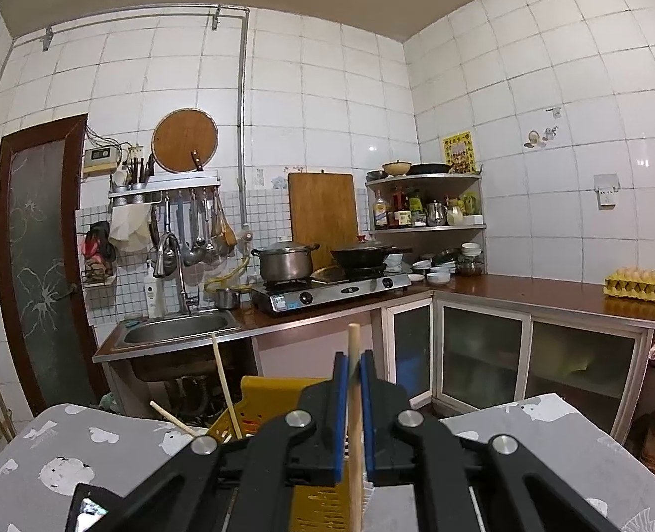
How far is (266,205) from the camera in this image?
1.679 meters

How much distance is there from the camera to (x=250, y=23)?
60.16 inches

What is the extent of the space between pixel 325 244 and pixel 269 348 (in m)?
0.845

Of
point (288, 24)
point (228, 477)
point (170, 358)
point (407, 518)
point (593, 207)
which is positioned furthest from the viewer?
point (288, 24)

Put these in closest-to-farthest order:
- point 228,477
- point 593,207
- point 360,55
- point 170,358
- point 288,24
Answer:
point 228,477, point 170,358, point 593,207, point 288,24, point 360,55

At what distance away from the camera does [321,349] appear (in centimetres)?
127.1

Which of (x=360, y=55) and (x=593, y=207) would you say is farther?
(x=360, y=55)

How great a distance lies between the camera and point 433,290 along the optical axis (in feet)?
4.859

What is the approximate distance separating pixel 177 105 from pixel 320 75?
3.145ft

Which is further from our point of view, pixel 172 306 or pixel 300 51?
pixel 300 51

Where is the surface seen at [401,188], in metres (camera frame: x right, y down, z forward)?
(0.476, -0.509, 1.916)

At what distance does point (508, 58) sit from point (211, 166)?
190.4 cm

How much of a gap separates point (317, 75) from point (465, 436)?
2105 mm

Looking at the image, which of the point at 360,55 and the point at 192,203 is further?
the point at 360,55

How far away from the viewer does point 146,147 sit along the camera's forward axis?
4.419 feet

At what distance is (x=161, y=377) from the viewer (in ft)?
3.287

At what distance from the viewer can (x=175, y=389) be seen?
1.402m

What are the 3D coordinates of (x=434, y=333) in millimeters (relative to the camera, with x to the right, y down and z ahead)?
(550, 348, 1489)

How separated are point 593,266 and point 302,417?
5.700ft

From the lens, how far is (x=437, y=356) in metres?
1.493

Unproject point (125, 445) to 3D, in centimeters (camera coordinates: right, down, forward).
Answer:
(-35.7, 30.0, 37.5)

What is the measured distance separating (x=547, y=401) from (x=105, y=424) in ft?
2.728

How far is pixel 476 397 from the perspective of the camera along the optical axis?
1321mm
